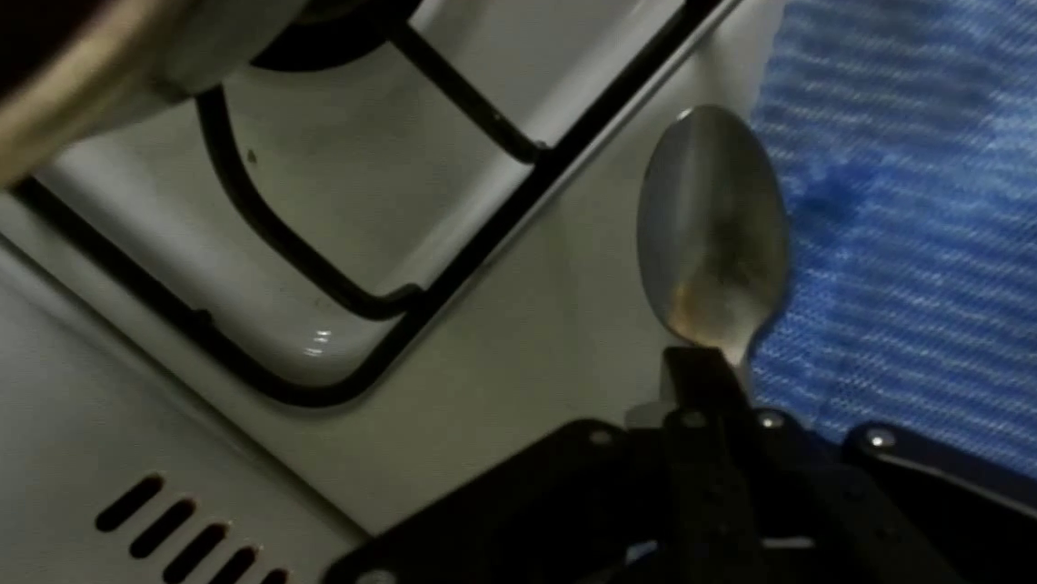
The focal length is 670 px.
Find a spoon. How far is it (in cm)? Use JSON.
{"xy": [713, 218], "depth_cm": 16.8}
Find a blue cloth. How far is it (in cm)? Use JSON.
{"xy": [963, 281], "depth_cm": 16.7}
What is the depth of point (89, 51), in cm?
7.0
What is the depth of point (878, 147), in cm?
17.2
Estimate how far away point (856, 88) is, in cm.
17.1
